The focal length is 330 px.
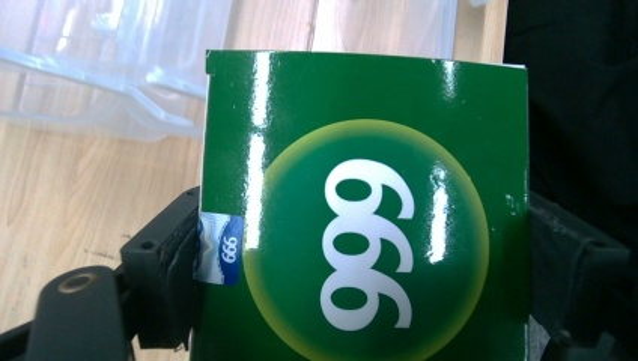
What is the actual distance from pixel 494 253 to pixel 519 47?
28.1 centimetres

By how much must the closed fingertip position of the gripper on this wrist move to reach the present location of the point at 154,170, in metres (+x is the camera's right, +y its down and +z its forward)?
(-0.155, -0.016, 0.173)

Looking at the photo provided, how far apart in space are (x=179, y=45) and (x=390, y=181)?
29.8 centimetres

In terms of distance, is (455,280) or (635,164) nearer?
(455,280)

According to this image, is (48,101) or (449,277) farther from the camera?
(48,101)

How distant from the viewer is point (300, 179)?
75 mm

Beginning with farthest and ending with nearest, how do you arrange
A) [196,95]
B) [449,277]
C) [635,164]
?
[635,164] → [196,95] → [449,277]

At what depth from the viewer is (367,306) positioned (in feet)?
0.240

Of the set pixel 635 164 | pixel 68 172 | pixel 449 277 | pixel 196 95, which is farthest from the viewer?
pixel 68 172

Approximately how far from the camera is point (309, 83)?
2.96 inches

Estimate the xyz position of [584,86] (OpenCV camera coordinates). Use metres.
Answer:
(0.214, -0.076, 0.261)

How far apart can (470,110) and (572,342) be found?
5.3 centimetres

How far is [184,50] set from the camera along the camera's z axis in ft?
0.987

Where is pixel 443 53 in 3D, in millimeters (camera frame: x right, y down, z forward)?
(105, -108, 275)

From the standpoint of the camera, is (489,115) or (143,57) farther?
(143,57)

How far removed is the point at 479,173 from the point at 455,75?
2.3cm

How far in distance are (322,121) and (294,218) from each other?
0.023 metres

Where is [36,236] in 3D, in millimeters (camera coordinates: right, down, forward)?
(-253, 50, 290)

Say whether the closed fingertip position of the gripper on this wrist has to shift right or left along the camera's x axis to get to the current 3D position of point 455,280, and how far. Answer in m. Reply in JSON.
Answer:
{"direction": "right", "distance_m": 0.021}

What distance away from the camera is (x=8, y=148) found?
0.301 meters

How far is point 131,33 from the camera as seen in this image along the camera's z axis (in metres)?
0.308

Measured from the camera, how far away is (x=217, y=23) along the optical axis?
0.300m

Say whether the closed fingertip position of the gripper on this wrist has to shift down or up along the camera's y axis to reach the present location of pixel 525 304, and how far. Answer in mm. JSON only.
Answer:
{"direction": "down", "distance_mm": 21}

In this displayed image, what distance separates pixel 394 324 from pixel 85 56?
14.53 inches

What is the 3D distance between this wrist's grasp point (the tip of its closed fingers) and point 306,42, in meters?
0.219

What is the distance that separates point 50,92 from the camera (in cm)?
30.4

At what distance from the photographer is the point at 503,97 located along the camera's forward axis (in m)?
0.075
